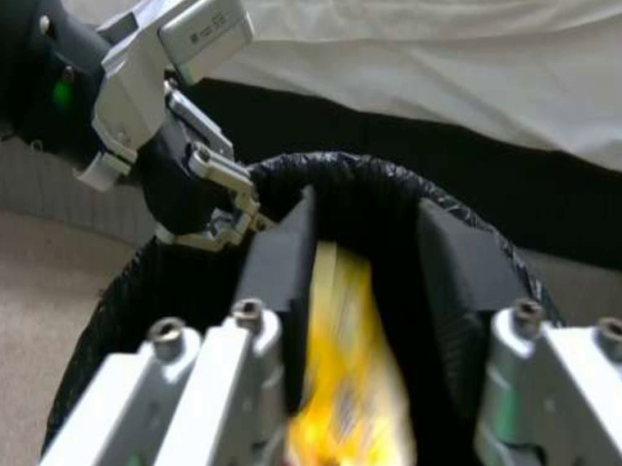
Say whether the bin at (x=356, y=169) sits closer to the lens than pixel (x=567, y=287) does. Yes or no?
Yes.
